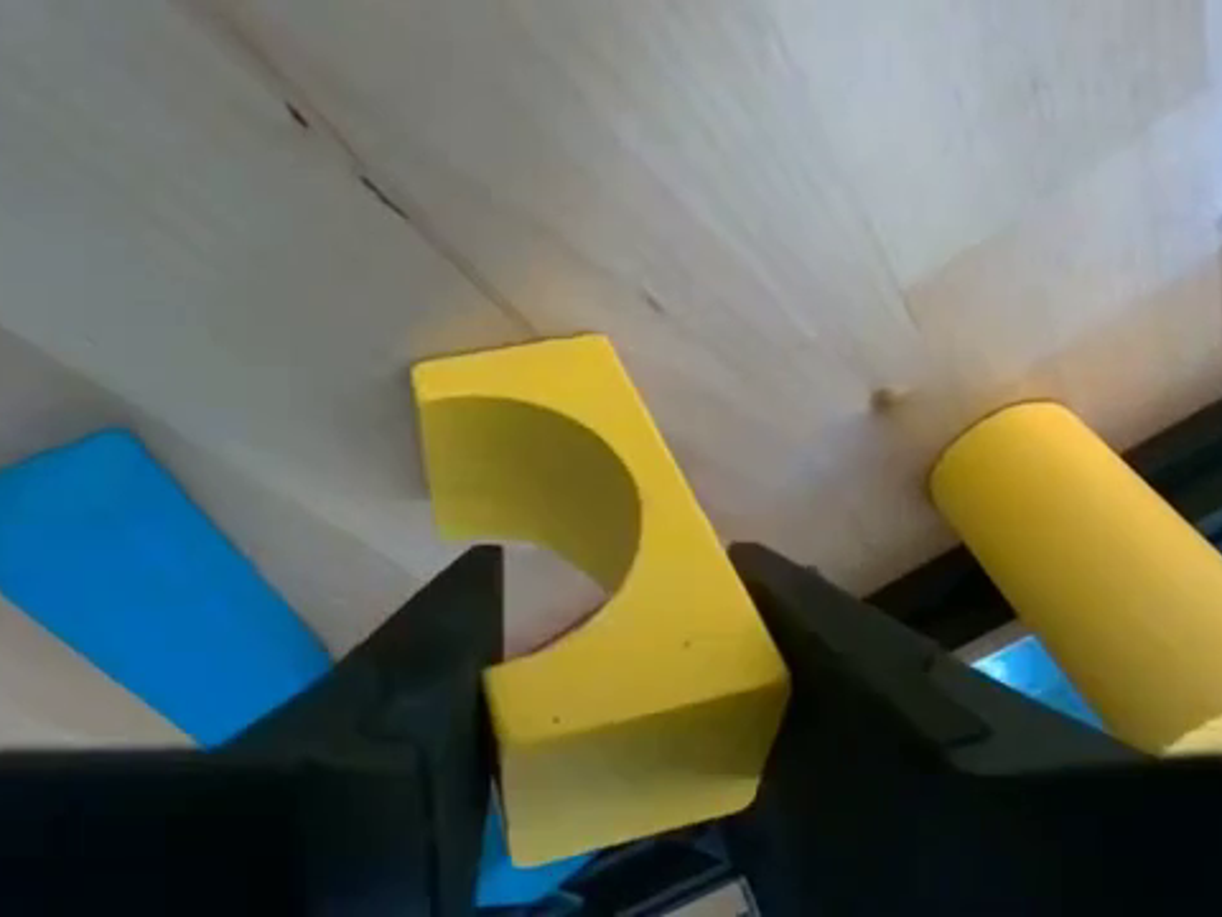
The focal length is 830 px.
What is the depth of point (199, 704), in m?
0.14
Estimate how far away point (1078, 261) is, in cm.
13.8
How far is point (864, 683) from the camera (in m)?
0.07
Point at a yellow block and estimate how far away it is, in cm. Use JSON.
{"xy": [637, 711], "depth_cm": 7.9}
